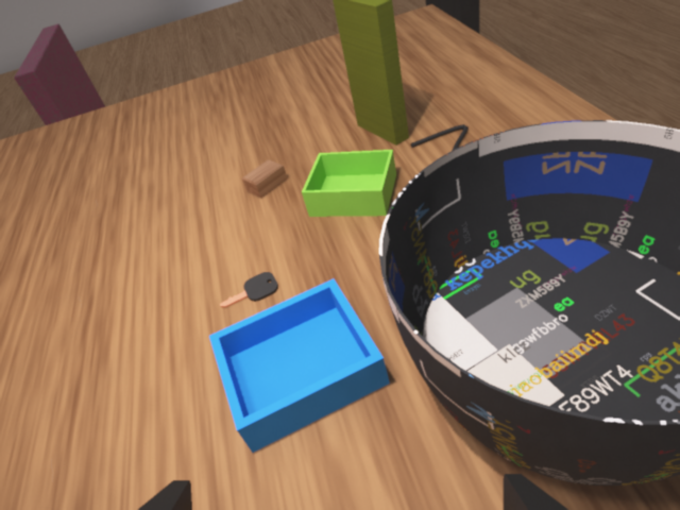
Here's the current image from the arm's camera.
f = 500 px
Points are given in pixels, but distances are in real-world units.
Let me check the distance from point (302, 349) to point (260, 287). roughly 8 cm
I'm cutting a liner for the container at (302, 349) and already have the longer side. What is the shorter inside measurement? roughly 6 cm
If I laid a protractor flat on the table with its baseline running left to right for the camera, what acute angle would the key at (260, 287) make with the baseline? roughly 25°
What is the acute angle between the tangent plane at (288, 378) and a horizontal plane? roughly 0°
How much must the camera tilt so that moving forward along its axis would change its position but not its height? roughly 42°
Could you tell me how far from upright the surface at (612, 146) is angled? roughly 3°
